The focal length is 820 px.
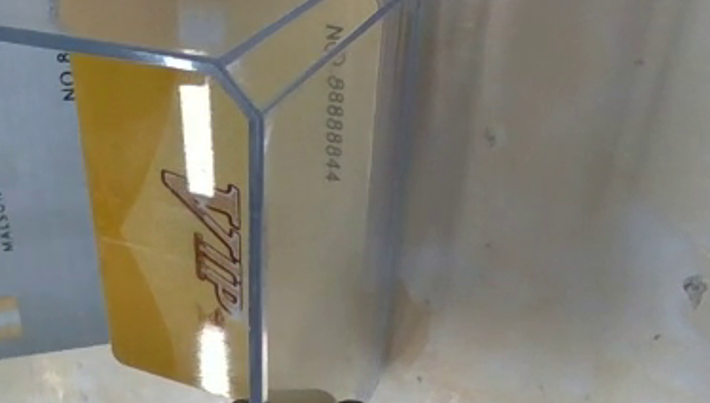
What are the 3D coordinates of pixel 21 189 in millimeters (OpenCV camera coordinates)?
(-63, -2, 154)

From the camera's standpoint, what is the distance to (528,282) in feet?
0.506

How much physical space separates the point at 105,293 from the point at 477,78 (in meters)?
0.085

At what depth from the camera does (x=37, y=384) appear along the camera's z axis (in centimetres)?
22.5

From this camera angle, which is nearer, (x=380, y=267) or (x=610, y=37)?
(x=610, y=37)

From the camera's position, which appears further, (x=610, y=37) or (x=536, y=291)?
(x=536, y=291)

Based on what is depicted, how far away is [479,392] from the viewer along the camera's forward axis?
0.555 ft

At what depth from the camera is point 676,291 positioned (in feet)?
0.474

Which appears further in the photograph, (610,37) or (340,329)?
(340,329)

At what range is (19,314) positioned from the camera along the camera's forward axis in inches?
6.62

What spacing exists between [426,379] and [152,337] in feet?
0.191

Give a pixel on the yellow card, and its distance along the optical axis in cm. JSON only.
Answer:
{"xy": [152, 202], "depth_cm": 15.0}

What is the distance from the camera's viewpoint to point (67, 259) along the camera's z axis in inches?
6.46

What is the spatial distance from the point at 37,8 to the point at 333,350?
0.080 metres

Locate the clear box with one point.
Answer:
[257,259]

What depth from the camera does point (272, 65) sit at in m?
0.125

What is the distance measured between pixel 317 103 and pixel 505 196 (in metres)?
0.041

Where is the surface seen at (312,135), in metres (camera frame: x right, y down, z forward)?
(-0.007, -0.010, 0.131)

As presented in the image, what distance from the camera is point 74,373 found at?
0.216m
